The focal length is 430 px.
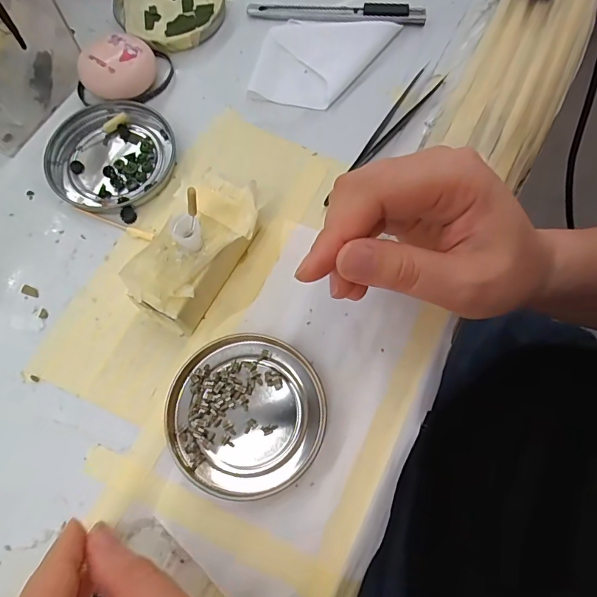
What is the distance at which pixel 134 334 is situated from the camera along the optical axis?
24.0cm

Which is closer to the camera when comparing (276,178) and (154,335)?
(154,335)

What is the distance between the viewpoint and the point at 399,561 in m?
0.33

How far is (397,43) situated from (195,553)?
335 millimetres

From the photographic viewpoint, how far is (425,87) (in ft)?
0.95

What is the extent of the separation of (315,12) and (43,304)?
269mm

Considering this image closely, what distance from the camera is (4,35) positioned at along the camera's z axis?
0.24 m

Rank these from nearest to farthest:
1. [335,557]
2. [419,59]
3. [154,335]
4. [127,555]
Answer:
[127,555] < [335,557] < [154,335] < [419,59]

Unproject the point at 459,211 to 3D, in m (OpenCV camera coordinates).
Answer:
(0.065, -0.035, 0.175)

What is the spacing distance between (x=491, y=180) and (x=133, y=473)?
0.22 metres

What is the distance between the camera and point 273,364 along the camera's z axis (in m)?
0.23

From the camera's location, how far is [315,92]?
28.8 centimetres

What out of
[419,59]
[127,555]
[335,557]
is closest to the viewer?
[127,555]

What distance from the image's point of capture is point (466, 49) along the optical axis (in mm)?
299

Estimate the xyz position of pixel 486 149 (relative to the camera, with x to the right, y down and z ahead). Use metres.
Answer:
(0.118, -0.094, 0.271)

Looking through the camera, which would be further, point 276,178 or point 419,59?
point 419,59

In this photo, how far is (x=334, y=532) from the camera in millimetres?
205

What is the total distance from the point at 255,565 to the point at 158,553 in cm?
4.7

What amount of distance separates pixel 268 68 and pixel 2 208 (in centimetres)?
19.4

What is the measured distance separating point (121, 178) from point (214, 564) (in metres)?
0.22

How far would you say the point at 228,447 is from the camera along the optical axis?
21.8 centimetres

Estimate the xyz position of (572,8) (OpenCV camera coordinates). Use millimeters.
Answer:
(195, -207, 307)

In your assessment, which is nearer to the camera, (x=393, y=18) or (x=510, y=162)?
(x=510, y=162)
